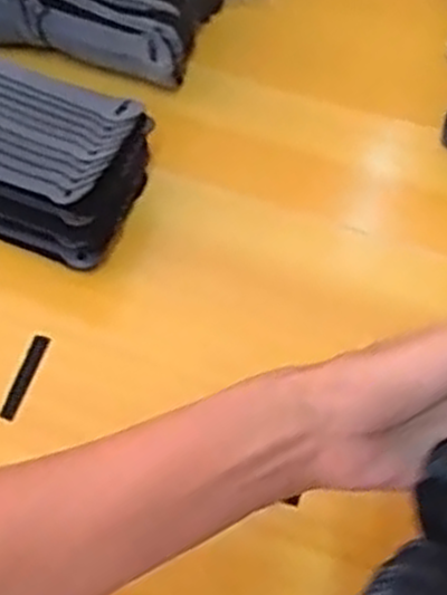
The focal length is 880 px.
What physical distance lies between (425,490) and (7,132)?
11.88 inches

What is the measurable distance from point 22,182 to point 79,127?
0.05 m

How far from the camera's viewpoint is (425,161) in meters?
0.61

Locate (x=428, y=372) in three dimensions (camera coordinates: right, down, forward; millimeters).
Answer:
(80, 30, 352)

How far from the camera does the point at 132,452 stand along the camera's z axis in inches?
13.36

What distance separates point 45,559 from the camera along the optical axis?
0.32m

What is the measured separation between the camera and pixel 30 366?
502 millimetres

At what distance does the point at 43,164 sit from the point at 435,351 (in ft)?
0.81

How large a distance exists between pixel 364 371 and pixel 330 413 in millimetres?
22

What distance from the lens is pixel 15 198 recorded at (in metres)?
0.49

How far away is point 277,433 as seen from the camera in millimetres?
350

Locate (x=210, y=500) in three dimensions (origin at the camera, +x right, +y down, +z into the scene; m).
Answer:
(-0.005, 0.080, 0.346)

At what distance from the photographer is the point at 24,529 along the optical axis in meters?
0.32

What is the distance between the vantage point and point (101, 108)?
20.08 inches

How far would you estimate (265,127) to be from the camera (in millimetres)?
622

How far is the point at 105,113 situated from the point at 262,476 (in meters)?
0.25

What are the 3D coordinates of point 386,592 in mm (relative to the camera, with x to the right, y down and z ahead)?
(58, 106, 319)

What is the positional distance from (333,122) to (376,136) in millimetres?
32
